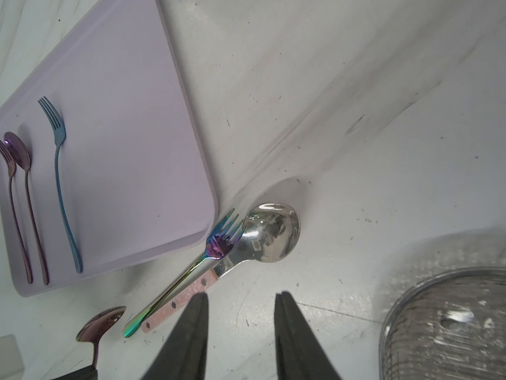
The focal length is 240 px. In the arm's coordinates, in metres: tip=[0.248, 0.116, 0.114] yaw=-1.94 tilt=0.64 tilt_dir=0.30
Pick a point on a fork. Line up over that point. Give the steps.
Fork: at (55, 119)
Going straight down, the gripper lands at: (294, 248)
Offset right in the picture: about -0.321 m
Offset up in the picture: about 0.118 m
Picture right, in the arm's axes = (cos(yaw), sin(yaw)) = (cos(-1.94), sin(-1.94)) = (-0.361, -0.933)
Picture up, in the arm's axes = (-sin(yaw), cos(yaw)) = (0.933, -0.361)
Move = offset right * picture right + offset up * picture up = -0.321 * (-0.361, -0.933) + 0.118 * (0.933, -0.361) = (0.226, 0.257) m
Target = tip + move = (0.248, 0.116) + (0.226, 0.257) = (0.474, 0.373) m
Distance to move = sqrt(0.226^2 + 0.257^2) = 0.342 m
Already lined up (within 0.02 m)? 0.342 >= 0.02, so no
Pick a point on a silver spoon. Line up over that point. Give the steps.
Silver spoon: at (270, 235)
Going straight down, the gripper lands at: (294, 248)
Offset right in the picture: about -0.016 m
Offset up in the picture: about 0.009 m
Picture right, in the arm's axes = (cos(yaw), sin(yaw)) = (cos(-1.94), sin(-1.94)) = (-0.361, -0.933)
Picture up, in the arm's axes = (-sin(yaw), cos(yaw)) = (0.933, -0.361)
Move = offset right * picture right + offset up * picture up = -0.016 * (-0.361, -0.933) + 0.009 * (0.933, -0.361) = (0.014, 0.012) m
Target = tip + move = (0.248, 0.116) + (0.014, 0.012) = (0.262, 0.128) m
Distance to move = sqrt(0.014^2 + 0.012^2) = 0.018 m
Already lined up (within 0.02 m)? 0.018 < 0.02, so yes
